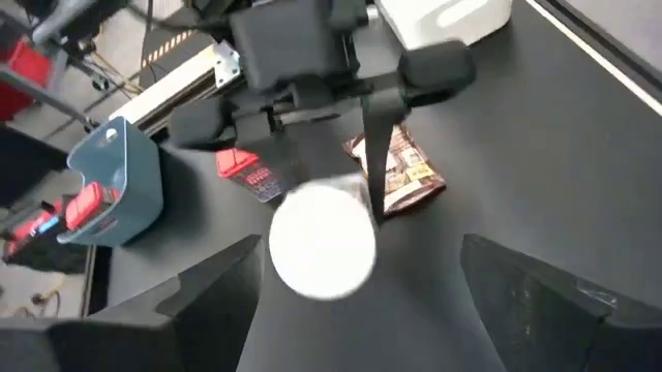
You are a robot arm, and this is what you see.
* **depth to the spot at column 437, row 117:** 37.5 cm
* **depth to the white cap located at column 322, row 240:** 13.8 cm
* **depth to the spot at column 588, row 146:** 29.3 cm
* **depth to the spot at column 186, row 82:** 63.3 cm
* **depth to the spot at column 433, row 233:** 32.1 cm
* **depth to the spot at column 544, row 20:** 36.6 cm
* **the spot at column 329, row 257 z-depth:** 13.7 cm
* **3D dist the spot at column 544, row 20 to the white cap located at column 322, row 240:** 38.9 cm
